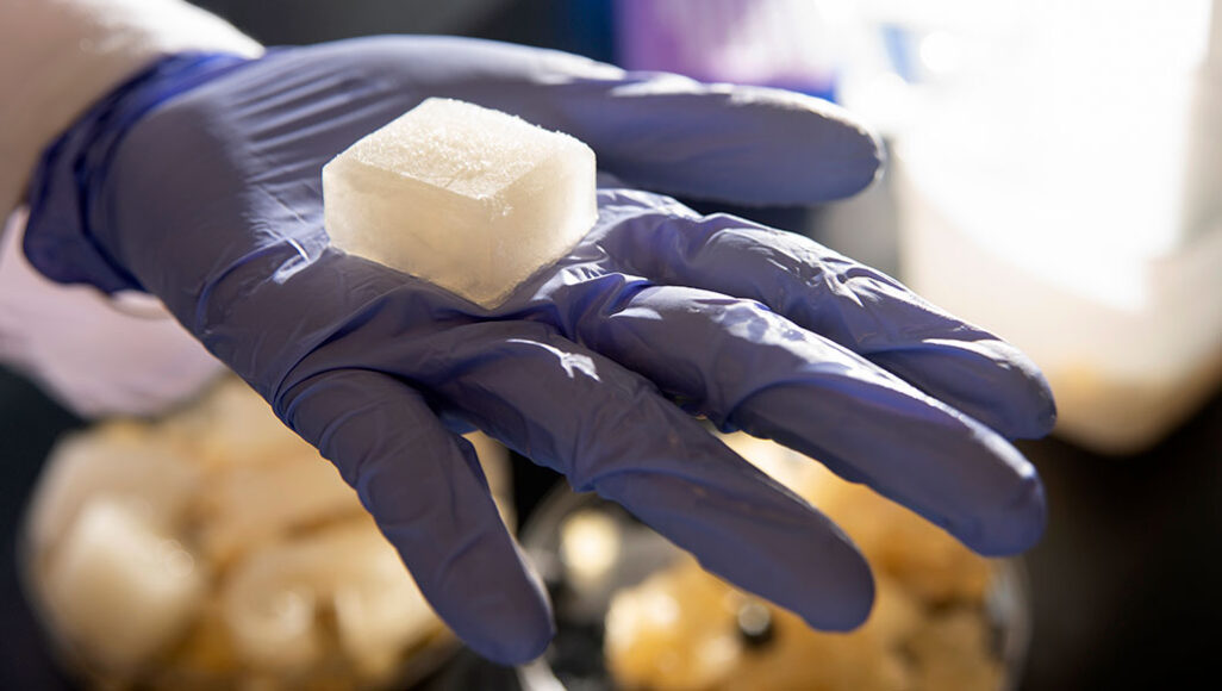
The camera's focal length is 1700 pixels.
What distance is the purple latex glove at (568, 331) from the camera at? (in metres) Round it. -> The depth is 0.32 metres.
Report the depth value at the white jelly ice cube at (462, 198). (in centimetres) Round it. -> Roughly 32 centimetres.
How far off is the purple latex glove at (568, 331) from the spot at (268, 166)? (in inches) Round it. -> I'd say 3 inches.
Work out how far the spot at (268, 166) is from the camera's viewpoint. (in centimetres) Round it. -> The spot at (268, 166) sits about 36 centimetres away.
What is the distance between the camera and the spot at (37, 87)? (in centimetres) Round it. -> That's 39 centimetres.
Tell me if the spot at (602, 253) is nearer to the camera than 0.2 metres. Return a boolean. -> False
